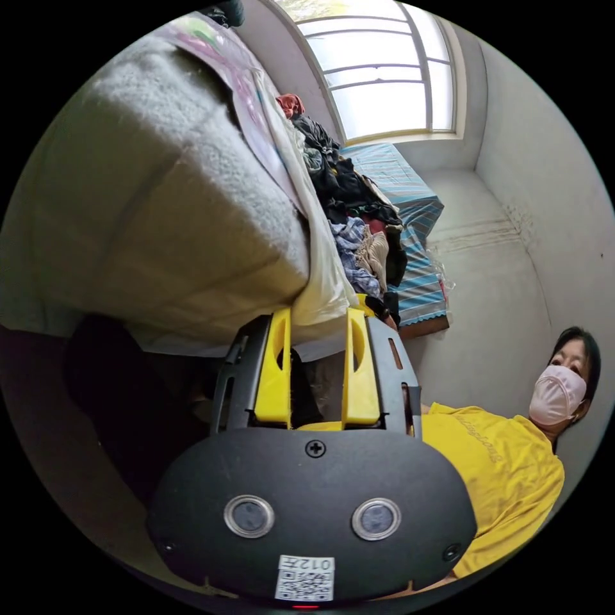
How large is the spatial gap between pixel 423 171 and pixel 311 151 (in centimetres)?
299.8

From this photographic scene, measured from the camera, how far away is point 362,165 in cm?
173.8

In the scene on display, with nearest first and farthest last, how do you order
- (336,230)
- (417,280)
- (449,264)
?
(336,230), (417,280), (449,264)

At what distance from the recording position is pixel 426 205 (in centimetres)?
146.1

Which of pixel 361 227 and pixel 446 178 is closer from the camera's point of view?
pixel 361 227

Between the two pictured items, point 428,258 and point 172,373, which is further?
point 428,258

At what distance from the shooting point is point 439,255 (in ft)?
6.604

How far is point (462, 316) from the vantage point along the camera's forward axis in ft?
5.814

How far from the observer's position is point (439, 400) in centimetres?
166.4

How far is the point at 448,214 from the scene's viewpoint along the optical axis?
2008 millimetres

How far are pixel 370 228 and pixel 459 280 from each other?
5.737 feet

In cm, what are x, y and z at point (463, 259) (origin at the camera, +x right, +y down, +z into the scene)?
(209.2, -71.8, 187.2)

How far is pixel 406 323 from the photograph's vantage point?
1.373 metres

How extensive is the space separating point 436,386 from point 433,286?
123.3 cm

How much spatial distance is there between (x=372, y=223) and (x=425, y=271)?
738 millimetres

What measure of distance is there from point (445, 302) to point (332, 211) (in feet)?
4.319

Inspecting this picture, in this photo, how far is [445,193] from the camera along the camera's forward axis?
2042 mm

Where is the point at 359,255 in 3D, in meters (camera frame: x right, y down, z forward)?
(0.223, -0.253, 0.770)

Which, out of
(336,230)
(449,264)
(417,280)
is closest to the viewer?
(336,230)

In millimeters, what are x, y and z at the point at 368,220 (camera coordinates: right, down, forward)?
(387, -614, 1078)

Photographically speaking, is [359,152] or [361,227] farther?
[359,152]

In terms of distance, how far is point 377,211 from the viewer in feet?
3.494

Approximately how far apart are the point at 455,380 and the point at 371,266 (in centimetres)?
193.7
